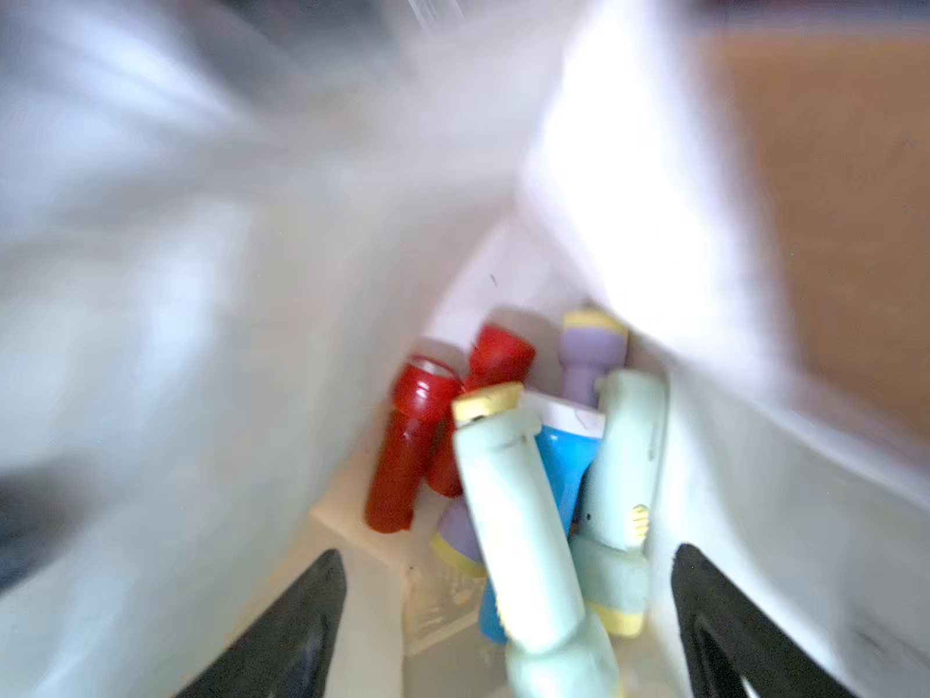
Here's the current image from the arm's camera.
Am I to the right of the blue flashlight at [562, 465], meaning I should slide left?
No
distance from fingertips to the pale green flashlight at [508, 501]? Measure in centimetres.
7.2cm from the fingertips.
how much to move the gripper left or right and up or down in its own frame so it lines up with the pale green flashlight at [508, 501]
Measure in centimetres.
Move 0.1cm to the right and 4.0cm down.
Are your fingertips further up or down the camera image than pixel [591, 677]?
The fingertips are further up in the camera image.
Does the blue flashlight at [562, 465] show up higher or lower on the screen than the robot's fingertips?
In the shot, the blue flashlight at [562, 465] appears higher than the robot's fingertips.
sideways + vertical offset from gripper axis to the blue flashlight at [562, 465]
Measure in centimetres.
You'd move 2.8cm to the right and 4.5cm down.
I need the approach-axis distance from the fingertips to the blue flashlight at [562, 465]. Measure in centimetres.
8.5cm.
